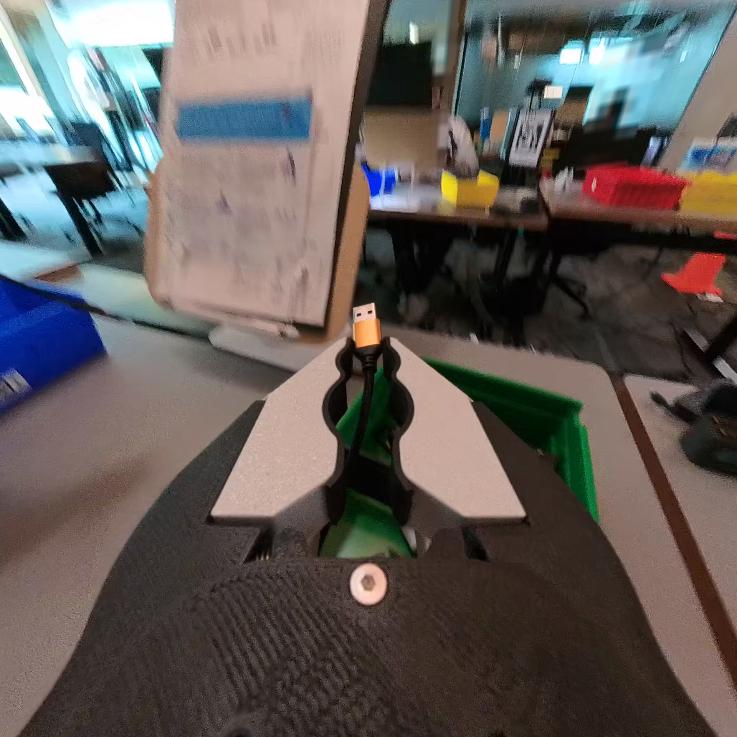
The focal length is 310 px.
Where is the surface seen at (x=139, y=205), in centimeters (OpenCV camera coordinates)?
(-322.3, -228.5, 434.6)

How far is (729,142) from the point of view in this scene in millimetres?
1439

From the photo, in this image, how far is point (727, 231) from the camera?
1.15 meters

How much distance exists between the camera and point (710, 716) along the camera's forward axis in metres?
0.22

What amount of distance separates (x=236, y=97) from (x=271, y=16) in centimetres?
10.0

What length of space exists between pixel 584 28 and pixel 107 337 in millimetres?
7538

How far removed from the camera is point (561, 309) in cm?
215.6

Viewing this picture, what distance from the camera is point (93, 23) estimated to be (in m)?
4.39

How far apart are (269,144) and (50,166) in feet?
11.58

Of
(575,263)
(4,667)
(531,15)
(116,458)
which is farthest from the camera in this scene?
(531,15)

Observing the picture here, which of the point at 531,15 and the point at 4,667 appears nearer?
the point at 4,667

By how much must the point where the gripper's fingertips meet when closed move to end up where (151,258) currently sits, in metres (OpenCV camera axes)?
(-0.330, -0.152, 0.317)

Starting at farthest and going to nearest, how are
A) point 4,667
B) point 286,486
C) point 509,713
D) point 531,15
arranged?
point 531,15 → point 4,667 → point 286,486 → point 509,713

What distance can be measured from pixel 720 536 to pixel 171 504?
0.50m

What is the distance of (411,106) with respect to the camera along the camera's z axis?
1260 millimetres

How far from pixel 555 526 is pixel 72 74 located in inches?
293.18

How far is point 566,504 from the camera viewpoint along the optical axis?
0.07m

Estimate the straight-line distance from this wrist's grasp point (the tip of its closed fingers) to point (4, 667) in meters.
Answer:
0.37

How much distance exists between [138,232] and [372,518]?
4334mm

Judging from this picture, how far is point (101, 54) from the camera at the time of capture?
439.0 cm

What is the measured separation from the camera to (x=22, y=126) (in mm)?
4029

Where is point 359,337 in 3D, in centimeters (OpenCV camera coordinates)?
(-0.4, -1.5, 14.4)

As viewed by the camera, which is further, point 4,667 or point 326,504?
point 4,667

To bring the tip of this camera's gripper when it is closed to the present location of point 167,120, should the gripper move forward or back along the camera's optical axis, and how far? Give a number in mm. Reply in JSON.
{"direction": "forward", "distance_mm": 276}

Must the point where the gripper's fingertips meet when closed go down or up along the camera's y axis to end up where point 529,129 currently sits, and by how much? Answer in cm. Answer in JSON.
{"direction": "up", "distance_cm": 149.5}

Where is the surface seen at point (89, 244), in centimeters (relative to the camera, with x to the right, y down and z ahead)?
(-253.7, -112.5, 281.0)

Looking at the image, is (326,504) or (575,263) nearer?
(326,504)
